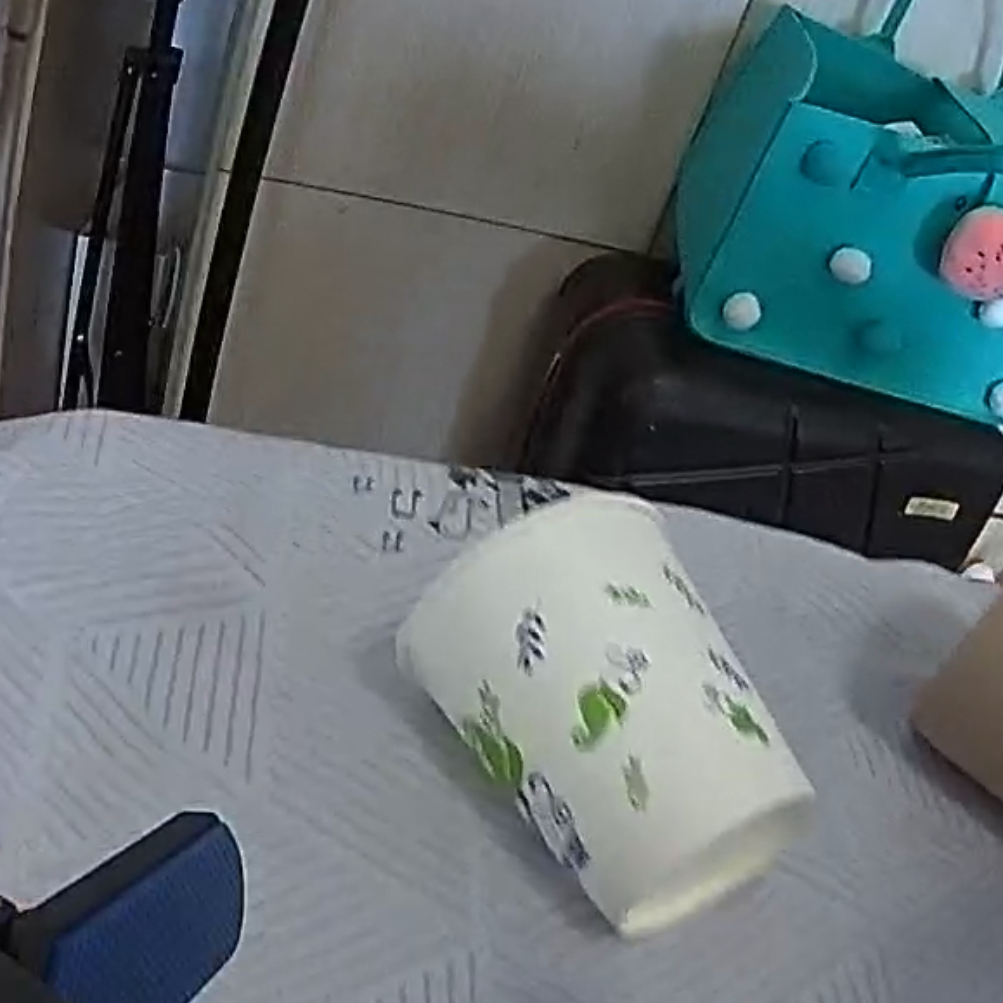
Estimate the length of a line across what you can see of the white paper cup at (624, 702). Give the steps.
Actual span ~ 5.9 cm
Edges: (491, 782), (729, 640)
Apparent span = sqrt((729 - 491)**2 + (782 - 640)**2) = 277 px
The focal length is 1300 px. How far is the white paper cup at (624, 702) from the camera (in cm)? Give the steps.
Distance from the camera = focal length * actual span / apparent span = 1300 * 5.9 / 277 = 27.7 cm
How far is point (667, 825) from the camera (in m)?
0.250
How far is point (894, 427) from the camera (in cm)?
90.8
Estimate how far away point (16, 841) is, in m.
0.230
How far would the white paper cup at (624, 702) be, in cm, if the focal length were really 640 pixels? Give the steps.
Distance from the camera = focal length * actual span / apparent span = 640 * 5.9 / 277 = 13.6 cm
